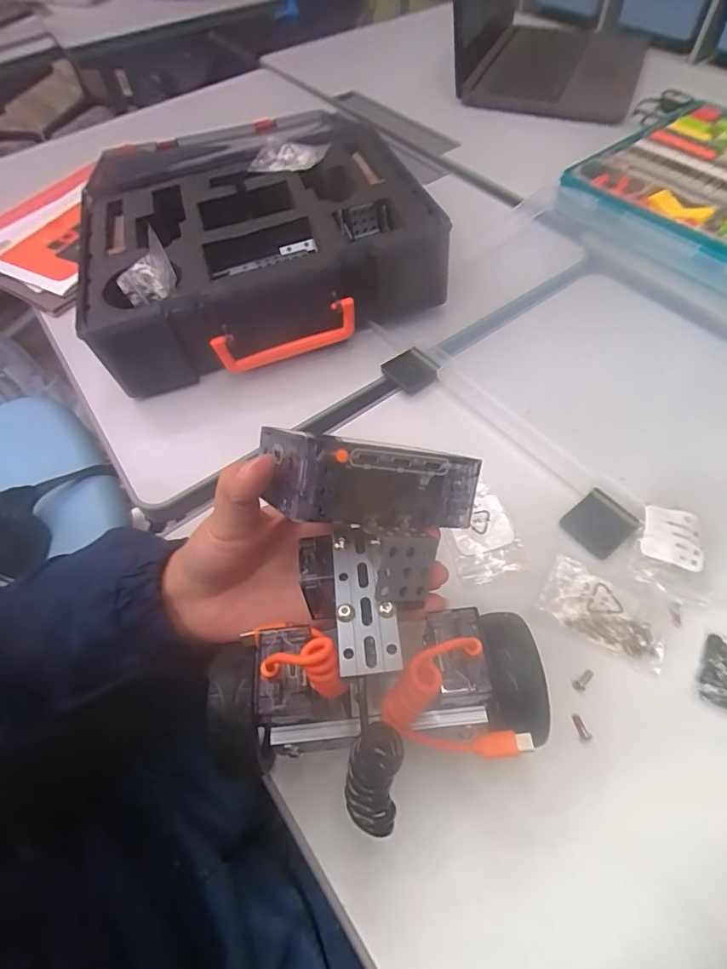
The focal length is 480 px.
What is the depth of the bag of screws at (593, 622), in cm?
29.4
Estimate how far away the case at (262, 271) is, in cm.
46.1
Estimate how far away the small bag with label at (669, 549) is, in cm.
30.8
